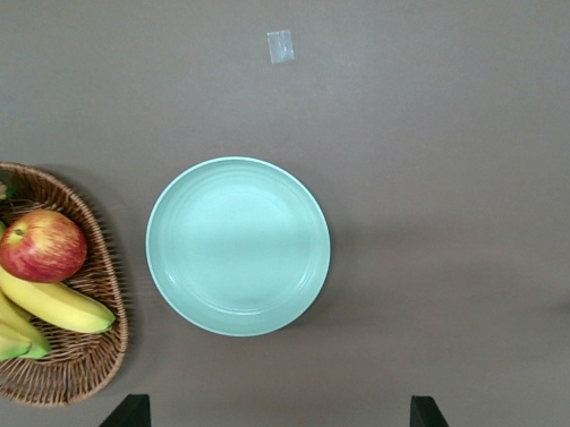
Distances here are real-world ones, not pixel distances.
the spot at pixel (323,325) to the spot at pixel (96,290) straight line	26 centimetres
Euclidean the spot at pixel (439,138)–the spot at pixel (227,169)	23 centimetres
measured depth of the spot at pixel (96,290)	51 centimetres
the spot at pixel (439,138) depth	47 centimetres
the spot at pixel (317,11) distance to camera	46 centimetres
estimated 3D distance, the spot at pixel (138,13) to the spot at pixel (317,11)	18 centimetres
